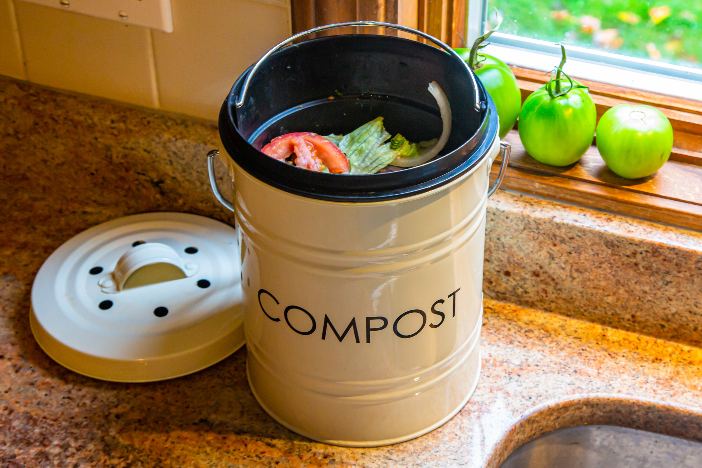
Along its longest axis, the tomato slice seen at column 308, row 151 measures 6 centimeters.
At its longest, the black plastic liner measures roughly 19 centimeters.
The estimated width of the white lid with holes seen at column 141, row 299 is 17 centimeters.
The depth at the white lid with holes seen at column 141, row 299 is 78 centimeters.
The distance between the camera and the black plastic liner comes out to 73 centimeters.
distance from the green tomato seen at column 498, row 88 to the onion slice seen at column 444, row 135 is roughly 10 centimeters
